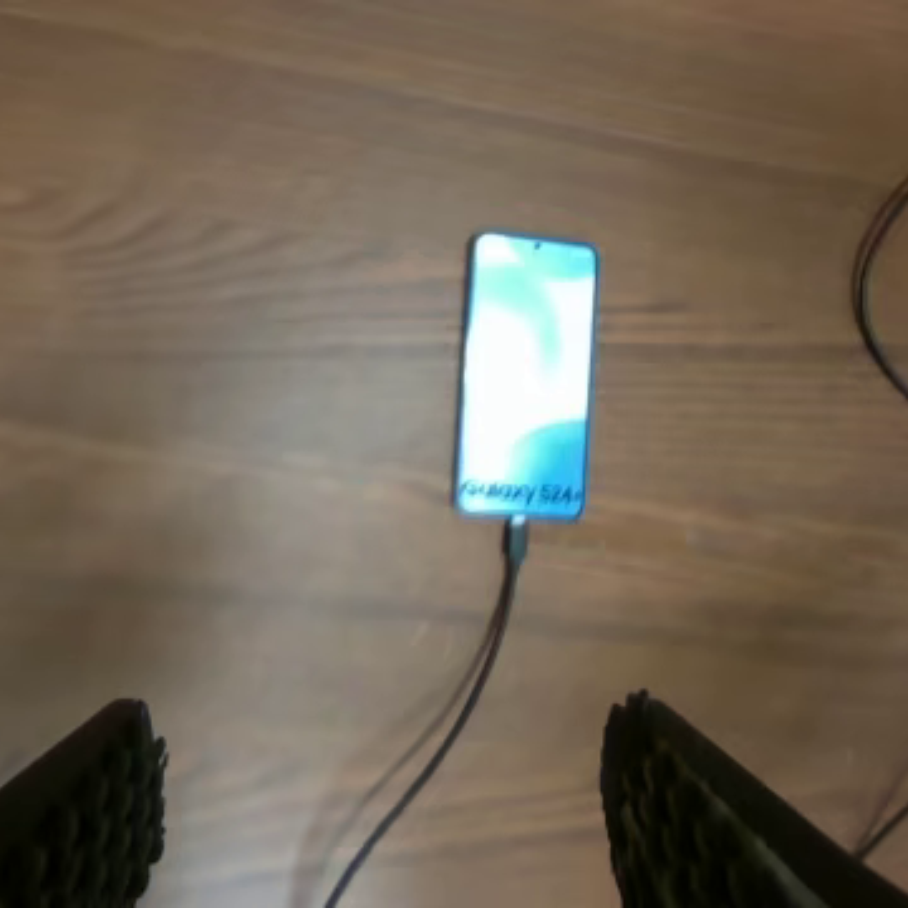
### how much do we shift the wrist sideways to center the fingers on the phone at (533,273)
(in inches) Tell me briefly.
4 in right, roughly.

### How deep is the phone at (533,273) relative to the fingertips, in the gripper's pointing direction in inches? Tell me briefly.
Something like 15 in.

